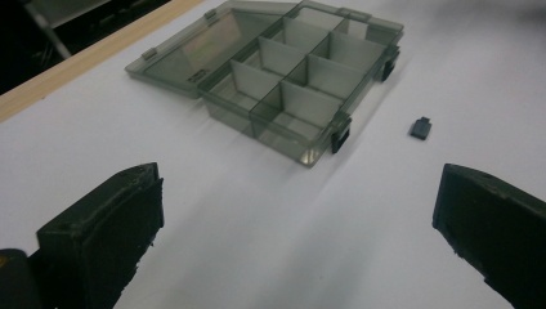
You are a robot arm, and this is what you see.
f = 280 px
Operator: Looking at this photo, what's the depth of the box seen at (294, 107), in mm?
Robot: 278 millimeters.
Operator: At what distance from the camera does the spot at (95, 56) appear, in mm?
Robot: 403 millimeters.
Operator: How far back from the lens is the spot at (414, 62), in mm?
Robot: 333 millimeters.
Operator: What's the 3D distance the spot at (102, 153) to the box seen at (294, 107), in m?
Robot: 0.200 meters.
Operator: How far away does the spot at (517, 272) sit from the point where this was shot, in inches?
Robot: 2.6 inches.
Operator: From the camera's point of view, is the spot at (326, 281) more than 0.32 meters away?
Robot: No.
